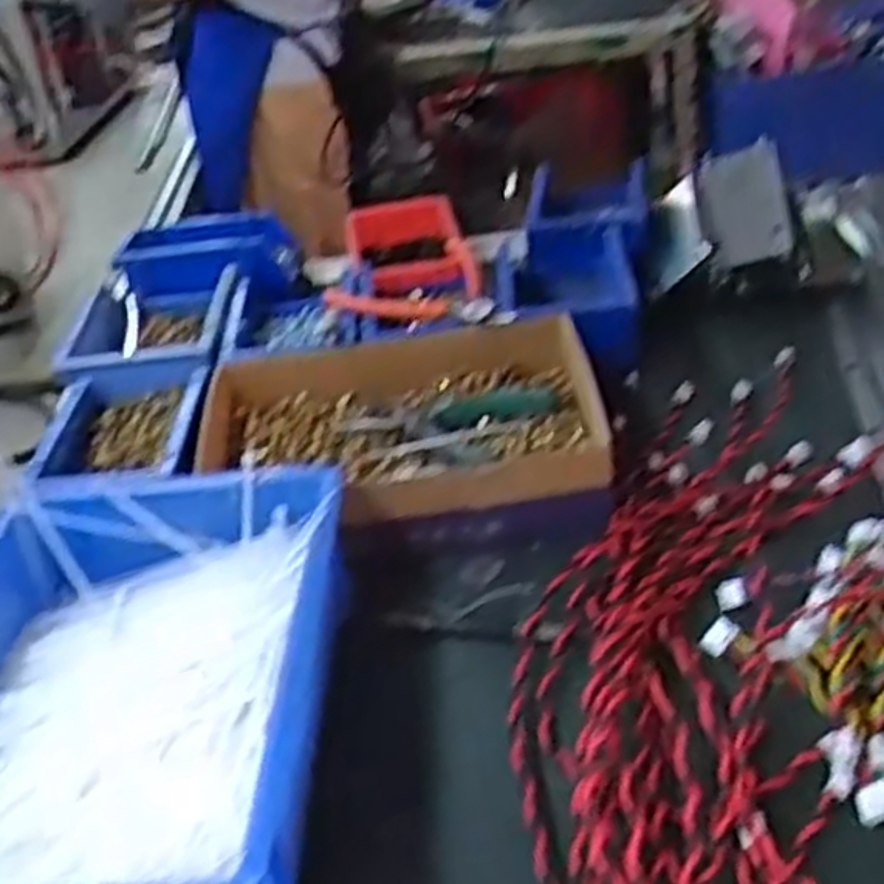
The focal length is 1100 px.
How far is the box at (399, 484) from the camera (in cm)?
73.9
